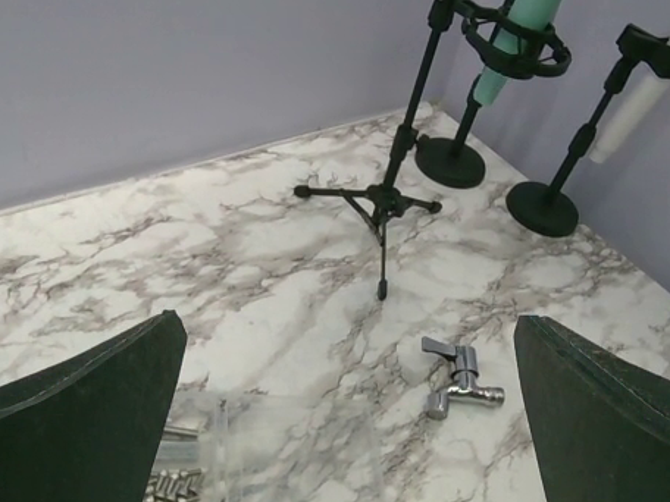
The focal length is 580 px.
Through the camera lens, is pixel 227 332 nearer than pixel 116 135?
Yes

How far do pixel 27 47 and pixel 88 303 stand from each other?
0.247 m

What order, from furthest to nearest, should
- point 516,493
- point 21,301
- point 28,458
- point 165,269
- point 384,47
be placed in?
point 384,47, point 165,269, point 21,301, point 516,493, point 28,458

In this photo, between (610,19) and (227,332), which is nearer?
(227,332)

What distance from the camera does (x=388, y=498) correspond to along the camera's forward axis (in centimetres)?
49.2

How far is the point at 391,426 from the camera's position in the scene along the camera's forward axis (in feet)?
1.780

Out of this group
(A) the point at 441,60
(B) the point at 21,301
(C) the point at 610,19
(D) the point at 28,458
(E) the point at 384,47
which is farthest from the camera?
(A) the point at 441,60

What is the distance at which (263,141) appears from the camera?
82.7 cm

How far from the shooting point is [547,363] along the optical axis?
120 mm

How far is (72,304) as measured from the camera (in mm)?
575

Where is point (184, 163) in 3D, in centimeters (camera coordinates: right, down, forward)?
(-19.3, -11.3, 75.9)

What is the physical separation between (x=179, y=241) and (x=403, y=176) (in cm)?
33.6

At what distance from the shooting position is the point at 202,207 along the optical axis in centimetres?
70.6

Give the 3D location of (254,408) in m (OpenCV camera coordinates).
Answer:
(-0.073, 0.145, 0.530)

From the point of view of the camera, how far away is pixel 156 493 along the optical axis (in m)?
0.457

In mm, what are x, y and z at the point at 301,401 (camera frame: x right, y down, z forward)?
(-31, 142, 544)

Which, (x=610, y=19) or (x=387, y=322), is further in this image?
(x=610, y=19)

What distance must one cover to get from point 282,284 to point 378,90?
1.348 feet

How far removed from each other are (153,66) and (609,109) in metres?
0.573

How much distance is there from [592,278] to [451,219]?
0.678 ft

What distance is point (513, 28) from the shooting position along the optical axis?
468 millimetres

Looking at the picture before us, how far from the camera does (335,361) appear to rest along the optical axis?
58.3 centimetres

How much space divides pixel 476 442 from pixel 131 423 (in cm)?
48.4
